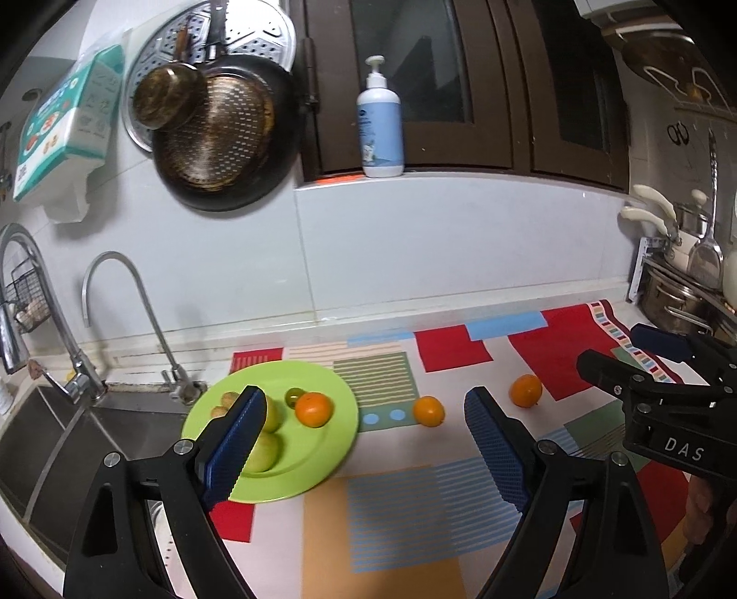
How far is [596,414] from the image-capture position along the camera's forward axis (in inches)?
9.93

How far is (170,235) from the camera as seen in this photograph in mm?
352

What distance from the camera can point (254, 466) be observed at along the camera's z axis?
9.24 inches

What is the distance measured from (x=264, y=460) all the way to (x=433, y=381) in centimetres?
23.2

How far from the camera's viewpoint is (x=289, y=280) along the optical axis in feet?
1.346

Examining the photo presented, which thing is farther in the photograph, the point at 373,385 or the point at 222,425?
the point at 373,385

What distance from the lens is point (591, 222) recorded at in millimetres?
398

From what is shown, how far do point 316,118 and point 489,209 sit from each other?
303 millimetres

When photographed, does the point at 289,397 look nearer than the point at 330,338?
Yes

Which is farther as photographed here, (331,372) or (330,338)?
(330,338)

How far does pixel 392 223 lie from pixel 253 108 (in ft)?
0.803

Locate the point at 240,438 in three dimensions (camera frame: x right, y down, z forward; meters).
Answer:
(-0.043, 0.043, 0.084)

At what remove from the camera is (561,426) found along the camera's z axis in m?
0.254

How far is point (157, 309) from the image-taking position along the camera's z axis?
1.334 feet

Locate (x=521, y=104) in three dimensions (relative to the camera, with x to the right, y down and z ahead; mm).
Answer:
(284, -379, 352)

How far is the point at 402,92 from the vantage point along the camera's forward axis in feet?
1.168

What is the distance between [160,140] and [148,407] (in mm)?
416

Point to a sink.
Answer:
(42, 438)
